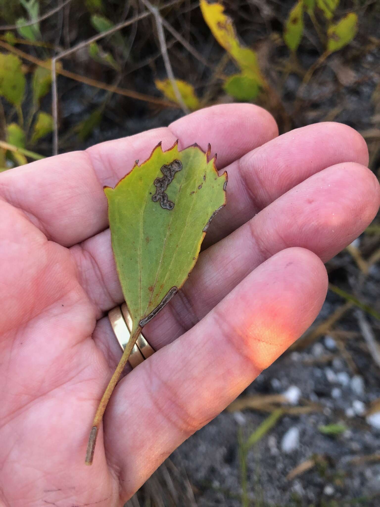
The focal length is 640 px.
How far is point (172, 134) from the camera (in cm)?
20.0
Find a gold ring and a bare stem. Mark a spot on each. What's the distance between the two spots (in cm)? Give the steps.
Gold ring: pixel (124, 334), depth: about 18.4 cm
Bare stem: pixel (108, 396), depth: about 16.7 cm
Offset in the image plane: about 1.4 cm
Depth offset = 18.4 - 16.7 = 1.7 cm
Straight-line distance = sqrt(offset in the image plane^2 + depth offset^2) = sqrt(1.4^2 + 1.7^2) = 2.2 cm
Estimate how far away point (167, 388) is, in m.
0.170
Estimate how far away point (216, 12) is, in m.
0.206
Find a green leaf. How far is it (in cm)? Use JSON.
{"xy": [159, 236], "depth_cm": 18.3}
